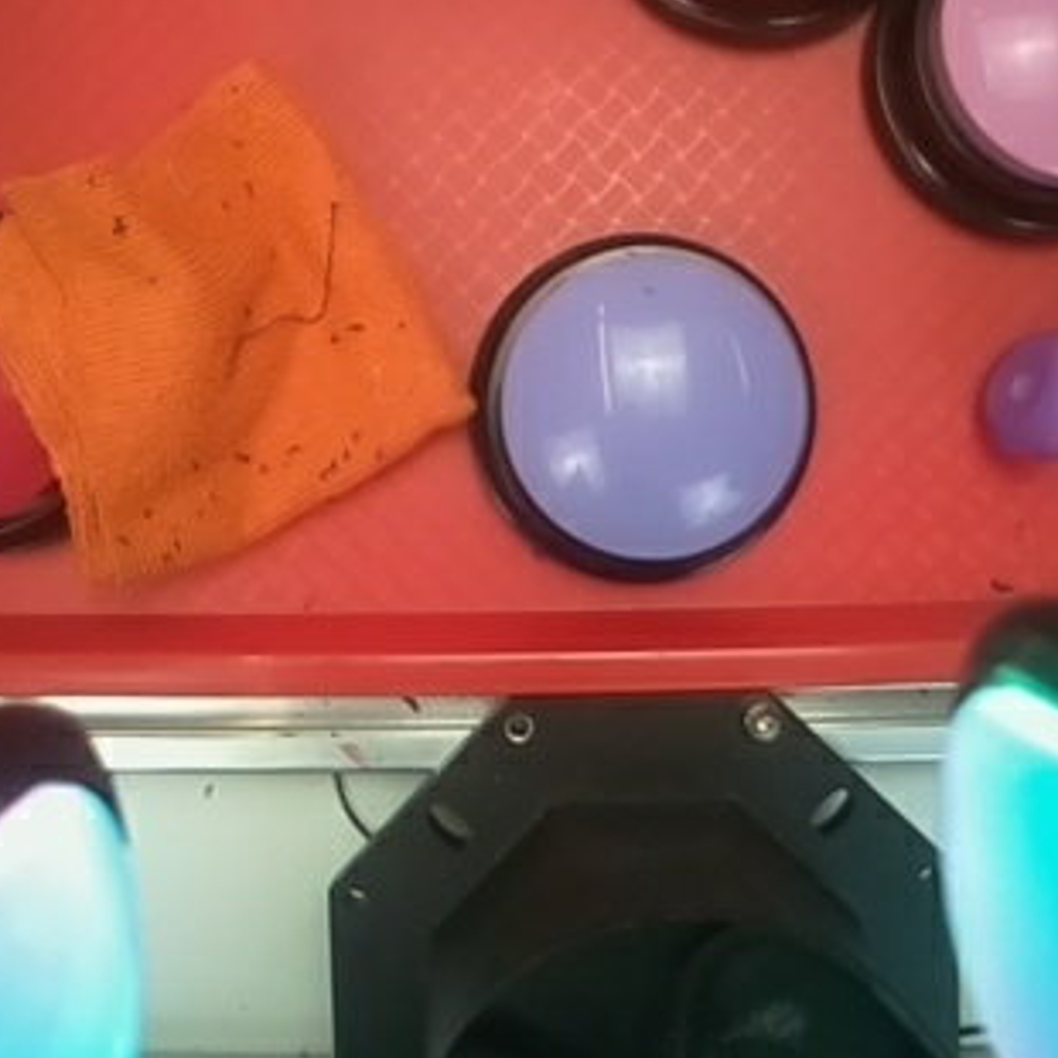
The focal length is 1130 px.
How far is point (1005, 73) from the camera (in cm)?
26.8
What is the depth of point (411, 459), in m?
0.28
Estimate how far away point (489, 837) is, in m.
0.27
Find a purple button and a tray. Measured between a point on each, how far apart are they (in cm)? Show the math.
Purple button: pixel (643, 401), depth ≈ 26.0 cm
Tray: pixel (537, 83), depth ≈ 29.7 cm
Difference across the image ≈ 8.6 cm
Depth difference = 29.7 - 26.0 = 3.7 cm
Total distance = √(difference across the image² + depth difference²) = √(8.6² + 3.7²) = 9.4 cm
